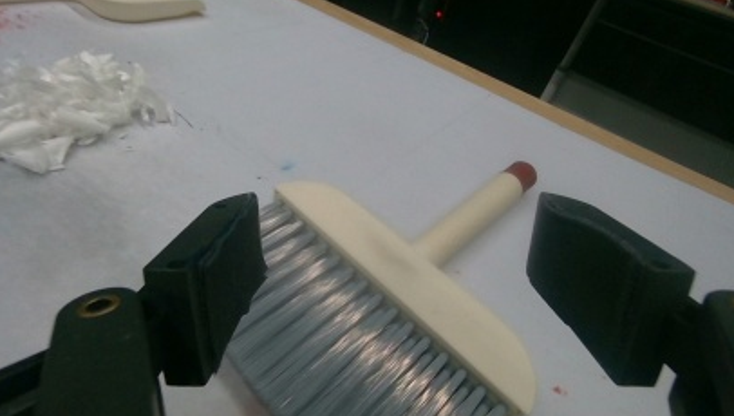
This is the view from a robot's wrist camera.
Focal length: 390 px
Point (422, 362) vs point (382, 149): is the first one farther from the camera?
no
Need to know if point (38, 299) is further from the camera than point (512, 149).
no
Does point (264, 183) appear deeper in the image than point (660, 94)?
no
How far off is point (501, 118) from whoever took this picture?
approx. 15.3 inches
